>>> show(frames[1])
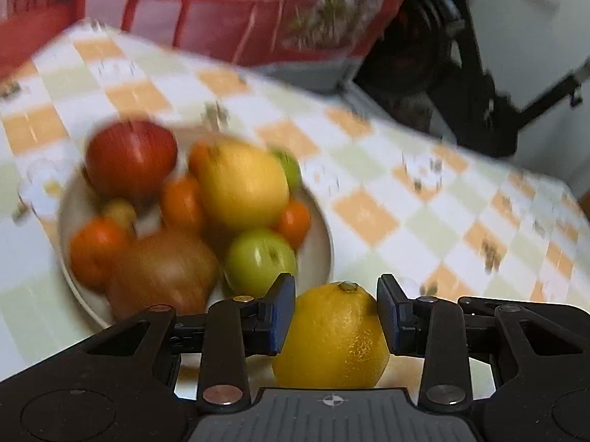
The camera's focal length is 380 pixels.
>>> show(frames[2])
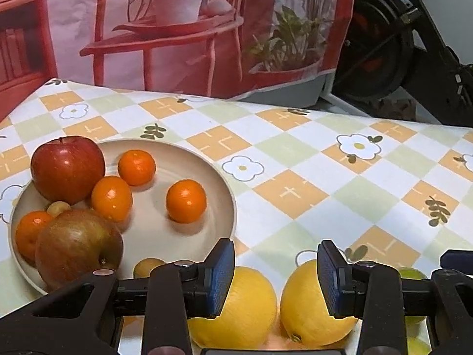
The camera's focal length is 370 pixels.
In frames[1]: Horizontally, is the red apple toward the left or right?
left
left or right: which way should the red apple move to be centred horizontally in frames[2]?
right
